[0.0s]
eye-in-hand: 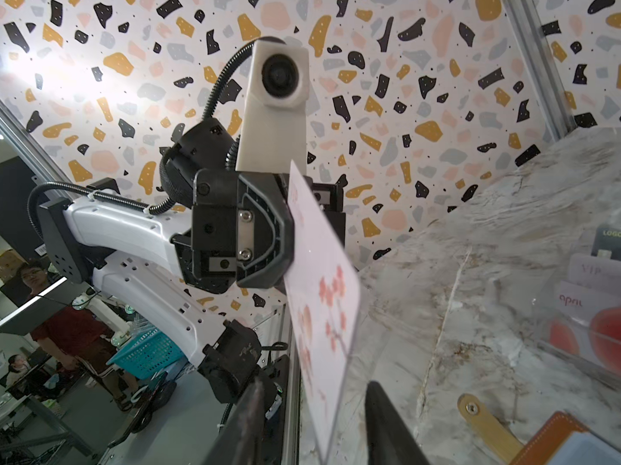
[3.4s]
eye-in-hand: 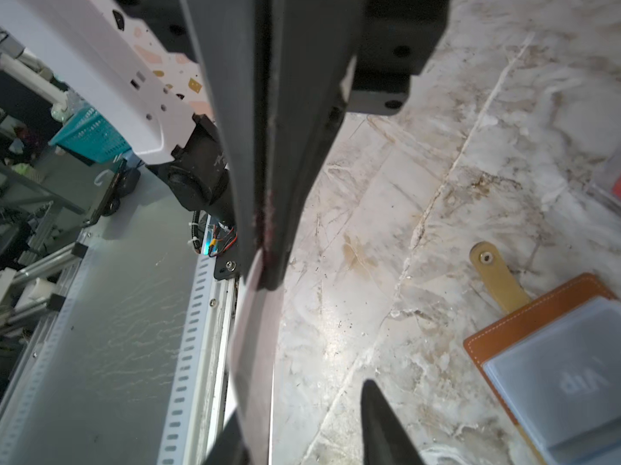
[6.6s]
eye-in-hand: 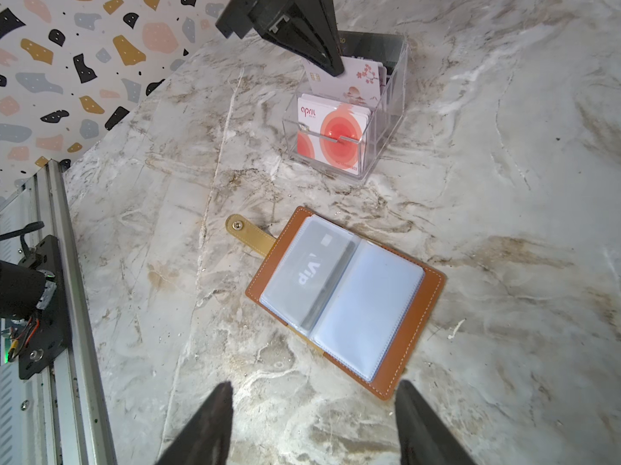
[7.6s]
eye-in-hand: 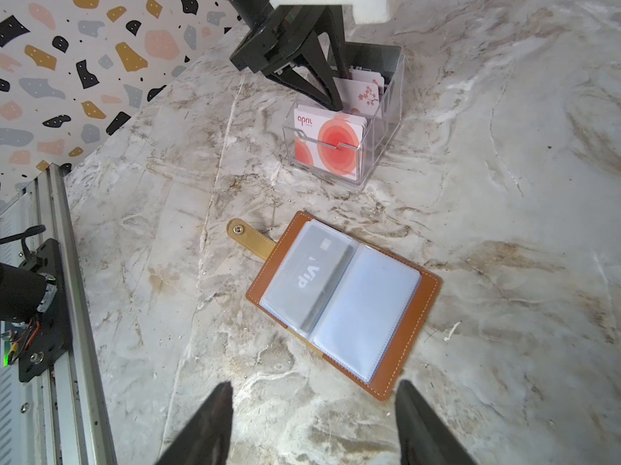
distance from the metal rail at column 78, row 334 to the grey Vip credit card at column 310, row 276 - 312 mm.
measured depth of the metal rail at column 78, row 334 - 363 mm.
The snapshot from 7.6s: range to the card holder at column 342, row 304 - 251 mm.
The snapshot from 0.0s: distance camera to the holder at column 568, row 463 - 219 mm.
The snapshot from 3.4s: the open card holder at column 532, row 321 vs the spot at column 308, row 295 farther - The spot at column 308, row 295.
